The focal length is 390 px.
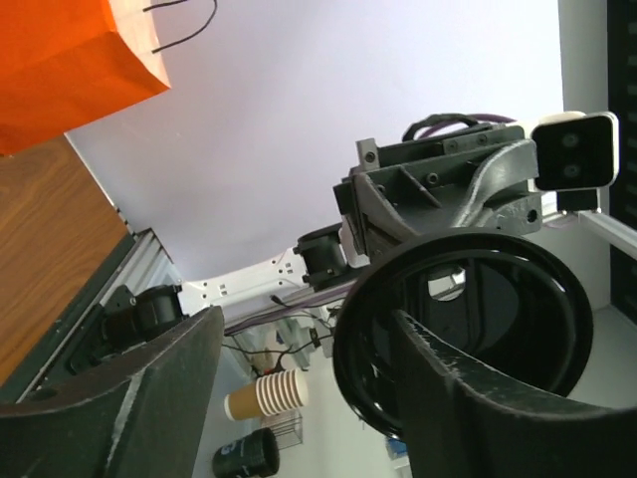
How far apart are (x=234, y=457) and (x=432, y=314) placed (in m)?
0.76

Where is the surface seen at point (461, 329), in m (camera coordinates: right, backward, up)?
(0.052, -0.148, -0.033)

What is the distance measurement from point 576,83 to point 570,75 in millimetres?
70

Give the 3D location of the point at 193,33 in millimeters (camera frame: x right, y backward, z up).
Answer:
(-236, -691, 375)

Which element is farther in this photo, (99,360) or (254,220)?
(254,220)

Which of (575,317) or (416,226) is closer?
(575,317)

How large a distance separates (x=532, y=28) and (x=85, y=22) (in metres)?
0.76

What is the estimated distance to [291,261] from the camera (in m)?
0.61

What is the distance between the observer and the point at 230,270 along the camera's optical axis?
927 millimetres

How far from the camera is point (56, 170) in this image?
647 millimetres

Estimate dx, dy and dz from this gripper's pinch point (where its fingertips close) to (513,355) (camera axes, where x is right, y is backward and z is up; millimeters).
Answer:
(81, -2, -19)

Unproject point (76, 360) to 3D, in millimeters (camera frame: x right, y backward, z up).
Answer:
(-351, -541, -167)

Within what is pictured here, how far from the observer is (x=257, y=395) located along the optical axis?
888 mm

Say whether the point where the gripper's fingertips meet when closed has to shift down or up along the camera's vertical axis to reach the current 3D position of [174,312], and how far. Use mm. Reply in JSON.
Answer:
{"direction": "down", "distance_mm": 82}

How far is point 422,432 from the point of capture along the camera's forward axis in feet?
0.27

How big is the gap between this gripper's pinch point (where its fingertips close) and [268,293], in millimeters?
473

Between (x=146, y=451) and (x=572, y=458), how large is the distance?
7.2 centimetres

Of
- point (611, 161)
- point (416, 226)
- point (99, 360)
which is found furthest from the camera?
point (99, 360)

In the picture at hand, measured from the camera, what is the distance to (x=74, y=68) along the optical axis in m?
0.45

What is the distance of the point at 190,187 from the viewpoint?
82.3 cm

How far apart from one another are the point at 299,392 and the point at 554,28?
92.5cm

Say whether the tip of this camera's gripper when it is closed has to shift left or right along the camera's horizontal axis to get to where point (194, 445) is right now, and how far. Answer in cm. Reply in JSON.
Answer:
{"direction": "left", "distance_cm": 2.6}

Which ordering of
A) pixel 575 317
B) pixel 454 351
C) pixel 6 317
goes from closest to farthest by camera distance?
pixel 454 351 → pixel 575 317 → pixel 6 317

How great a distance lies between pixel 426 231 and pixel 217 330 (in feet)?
0.28

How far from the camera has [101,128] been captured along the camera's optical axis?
2.456 ft

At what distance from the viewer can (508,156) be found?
207 millimetres

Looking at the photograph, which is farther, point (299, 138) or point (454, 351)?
point (299, 138)
